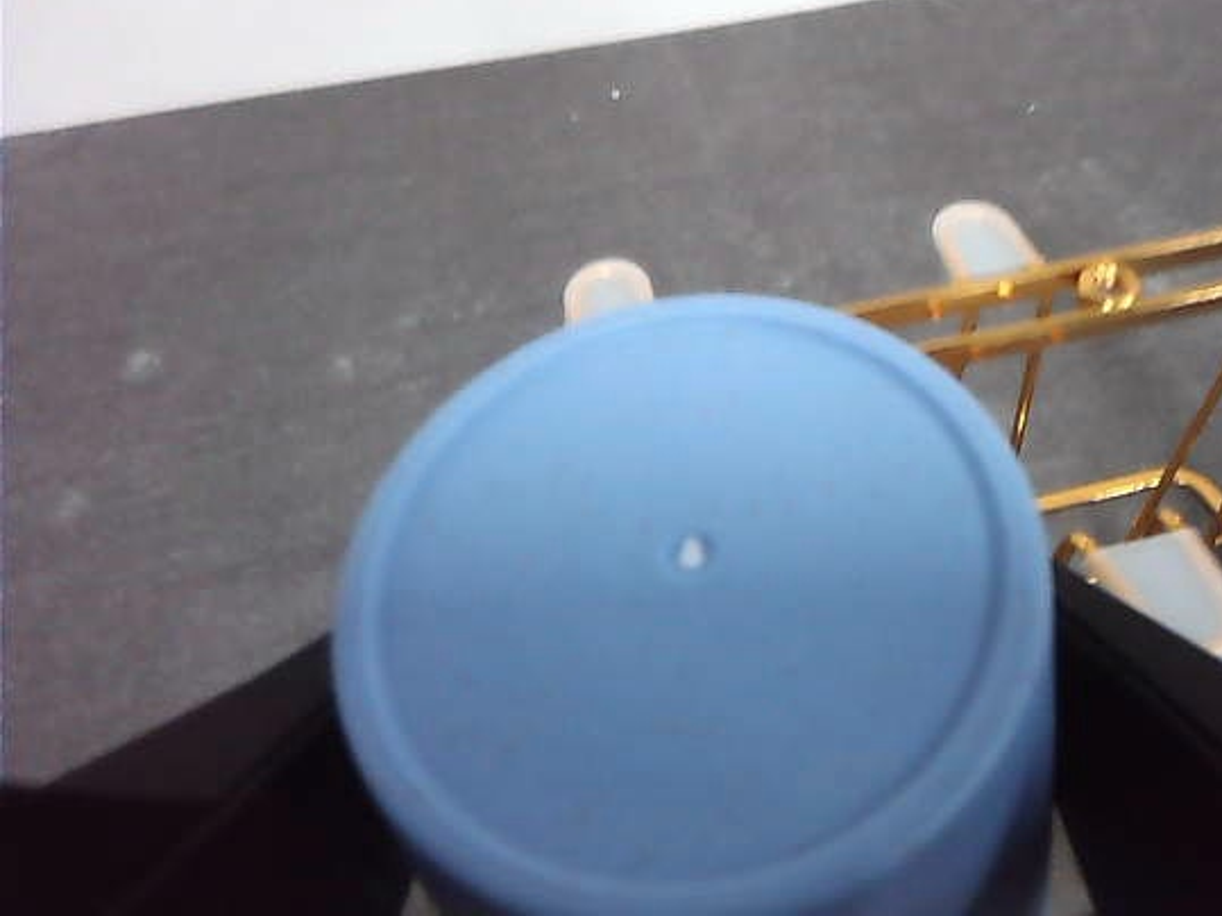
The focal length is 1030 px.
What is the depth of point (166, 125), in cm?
55.7
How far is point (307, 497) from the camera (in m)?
0.379
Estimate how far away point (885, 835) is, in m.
0.071
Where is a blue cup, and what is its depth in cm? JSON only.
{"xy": [692, 642], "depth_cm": 8.1}
